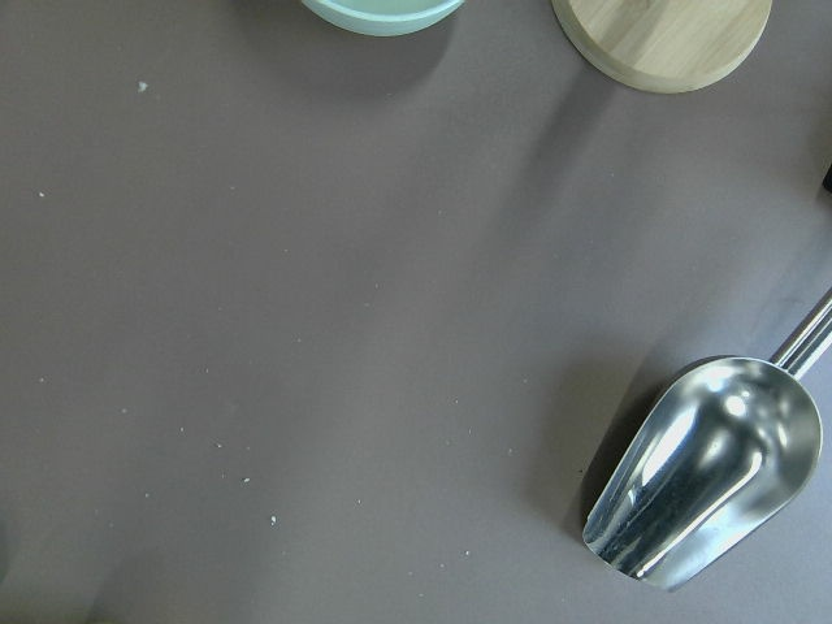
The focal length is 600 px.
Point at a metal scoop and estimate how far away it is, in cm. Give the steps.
Location: (726, 447)
Opposite edges: (679, 378), (778, 508)
Size in the image = sqrt((778 - 679)^2 + (508 - 378)^2) = 163 px
True size ≈ 9.5 cm
Depth = focal length * true size / size in the image = 600 * 9.5 / 163 = 35.0 cm
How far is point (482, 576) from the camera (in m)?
0.354
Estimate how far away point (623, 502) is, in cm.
34.8
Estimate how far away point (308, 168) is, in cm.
35.3
